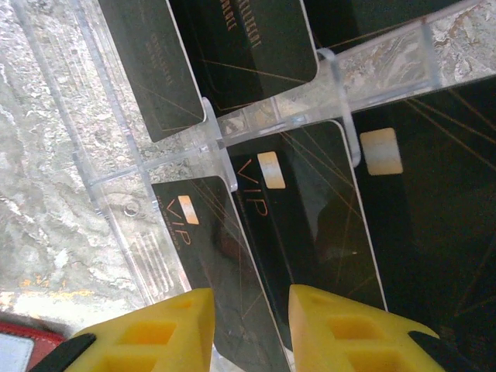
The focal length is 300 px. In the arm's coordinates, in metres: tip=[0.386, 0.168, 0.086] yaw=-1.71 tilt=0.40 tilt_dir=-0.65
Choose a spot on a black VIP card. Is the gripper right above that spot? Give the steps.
Black VIP card: at (209, 248)
Going straight down, the gripper lands at: (249, 294)
Offset right in the picture ≈ -0.012 m
Offset up in the picture ≈ 0.012 m
Picture right, in the arm's axes = (cos(yaw), sin(yaw)) = (cos(-1.71), sin(-1.71)) = (-0.139, -0.990)
Picture up, in the arm's axes = (-sin(yaw), cos(yaw)) = (0.990, -0.139)
Move = offset right × picture right + offset up × picture up = -0.012 × (-0.139, -0.990) + 0.012 × (0.990, -0.139) = (0.014, 0.010) m
Target = tip + move = (0.386, 0.168) + (0.014, 0.010) = (0.400, 0.178) m
Length of the move = √(0.014² + 0.010²) = 0.017 m
Lined up (within 0.02 m)? 0.017 < 0.02, so yes
